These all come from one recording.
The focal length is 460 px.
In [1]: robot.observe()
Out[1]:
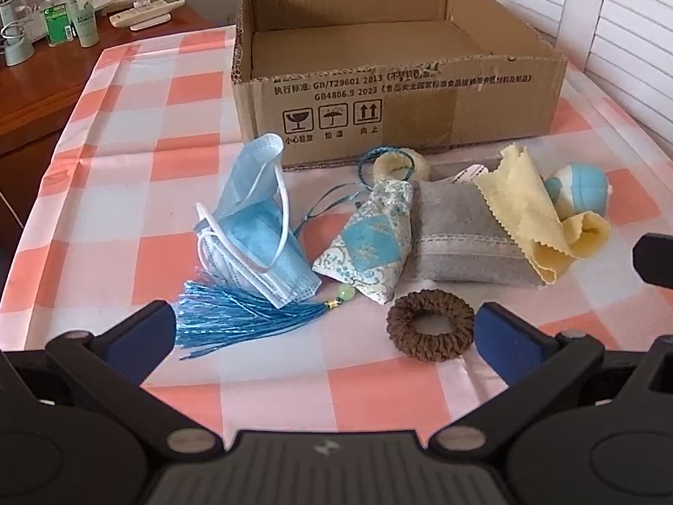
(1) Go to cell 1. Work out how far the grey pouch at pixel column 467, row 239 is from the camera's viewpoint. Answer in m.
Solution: 0.262 m.
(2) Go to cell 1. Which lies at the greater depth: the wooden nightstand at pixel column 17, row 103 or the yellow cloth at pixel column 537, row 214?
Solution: The wooden nightstand.
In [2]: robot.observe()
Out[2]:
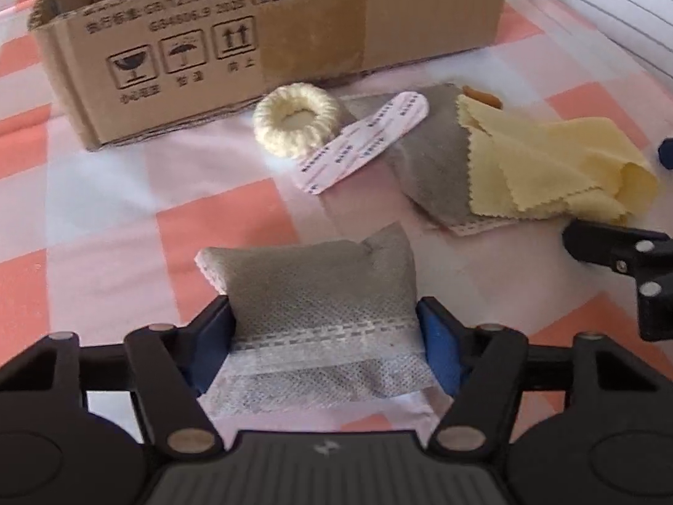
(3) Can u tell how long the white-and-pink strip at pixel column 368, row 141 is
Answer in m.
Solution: 0.068 m.
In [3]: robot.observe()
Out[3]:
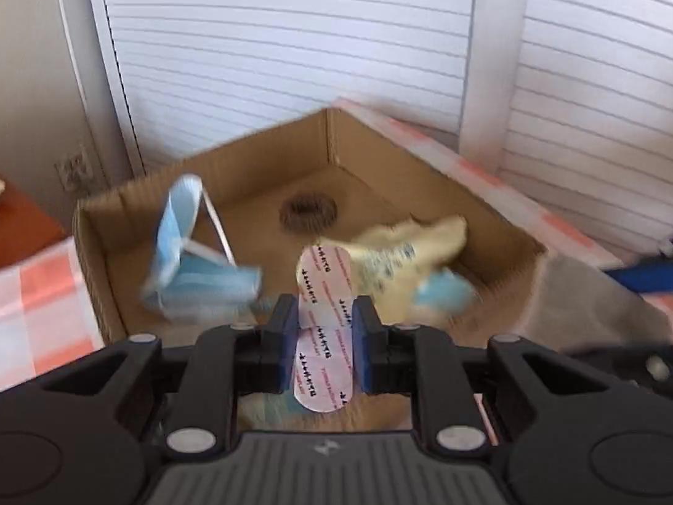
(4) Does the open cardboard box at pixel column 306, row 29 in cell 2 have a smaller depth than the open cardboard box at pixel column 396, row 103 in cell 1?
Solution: Yep.
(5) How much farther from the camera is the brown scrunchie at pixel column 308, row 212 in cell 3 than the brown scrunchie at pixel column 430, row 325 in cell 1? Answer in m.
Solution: 0.140 m.
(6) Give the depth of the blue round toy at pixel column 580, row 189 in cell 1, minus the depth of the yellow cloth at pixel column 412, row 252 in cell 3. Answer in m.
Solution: -0.051 m.
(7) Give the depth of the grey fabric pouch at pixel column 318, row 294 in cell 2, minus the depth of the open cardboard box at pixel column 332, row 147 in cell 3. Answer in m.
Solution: -0.308 m.
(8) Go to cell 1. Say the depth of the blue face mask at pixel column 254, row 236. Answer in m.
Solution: 0.263 m.
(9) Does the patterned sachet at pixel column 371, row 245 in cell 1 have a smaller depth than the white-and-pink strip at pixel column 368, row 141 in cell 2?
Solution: Nope.
